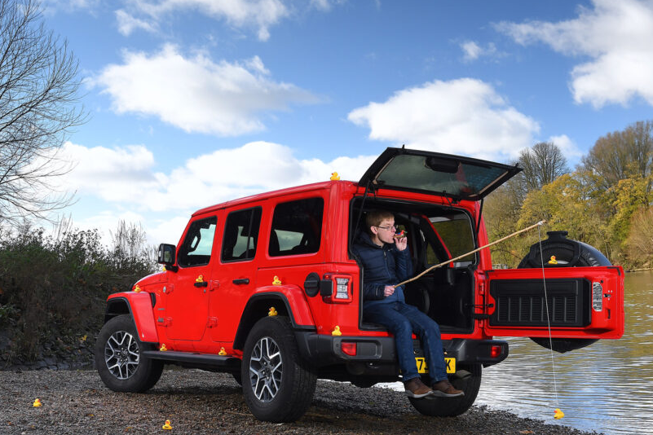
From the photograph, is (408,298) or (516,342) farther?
(516,342)

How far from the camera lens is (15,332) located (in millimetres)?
13801

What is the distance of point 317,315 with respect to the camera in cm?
589

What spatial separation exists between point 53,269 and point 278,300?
11063mm

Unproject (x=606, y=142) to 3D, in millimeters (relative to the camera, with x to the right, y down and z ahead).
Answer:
(23603, -6332, 62914)

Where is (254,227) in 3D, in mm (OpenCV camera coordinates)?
(-675, 96, 6865)

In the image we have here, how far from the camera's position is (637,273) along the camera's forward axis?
55818mm

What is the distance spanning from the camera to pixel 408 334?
585 cm

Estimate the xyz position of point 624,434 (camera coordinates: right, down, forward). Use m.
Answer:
(2.81, 2.05, 6.96)

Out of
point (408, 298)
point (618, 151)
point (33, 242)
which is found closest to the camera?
point (408, 298)

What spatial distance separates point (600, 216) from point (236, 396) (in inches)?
2239

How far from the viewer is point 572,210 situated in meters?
57.9

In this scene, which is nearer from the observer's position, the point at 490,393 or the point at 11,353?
the point at 490,393

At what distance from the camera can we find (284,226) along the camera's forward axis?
656 cm

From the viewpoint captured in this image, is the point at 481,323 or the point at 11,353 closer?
the point at 481,323

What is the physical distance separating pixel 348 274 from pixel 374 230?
592 millimetres

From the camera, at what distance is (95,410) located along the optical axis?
703 centimetres

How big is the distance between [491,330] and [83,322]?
11.0 metres

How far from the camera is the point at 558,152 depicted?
6914 cm

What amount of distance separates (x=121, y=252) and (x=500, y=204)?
49.7 metres

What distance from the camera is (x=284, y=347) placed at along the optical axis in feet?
19.7

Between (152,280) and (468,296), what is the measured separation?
144 inches

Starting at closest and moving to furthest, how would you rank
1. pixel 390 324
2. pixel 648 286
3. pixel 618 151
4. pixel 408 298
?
1. pixel 390 324
2. pixel 408 298
3. pixel 648 286
4. pixel 618 151
